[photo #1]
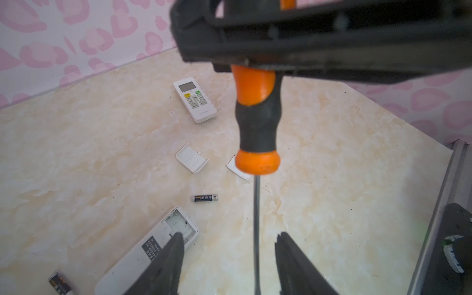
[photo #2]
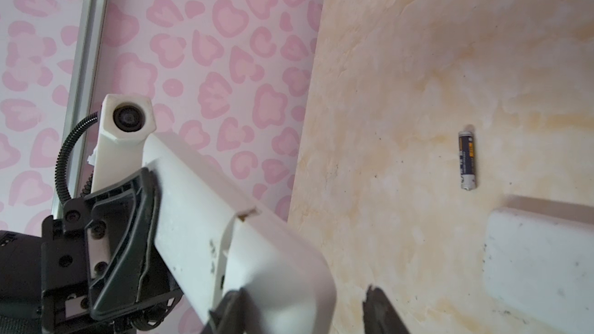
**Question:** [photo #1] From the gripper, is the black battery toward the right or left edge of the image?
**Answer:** Left.

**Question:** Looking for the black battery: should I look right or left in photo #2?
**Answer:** Right.

